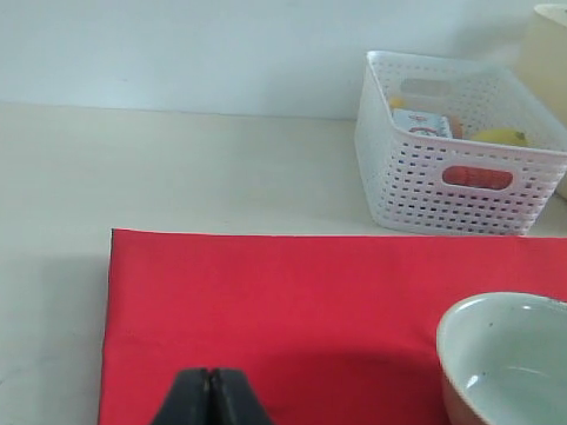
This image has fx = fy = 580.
Would the right arm have the shorter reach to the bowl located at 522,390, if arms stood at the photo's left and right edges?
Yes.
Would the basket located at 446,177 have to move leftward in the picture to reach its centre?
Yes.
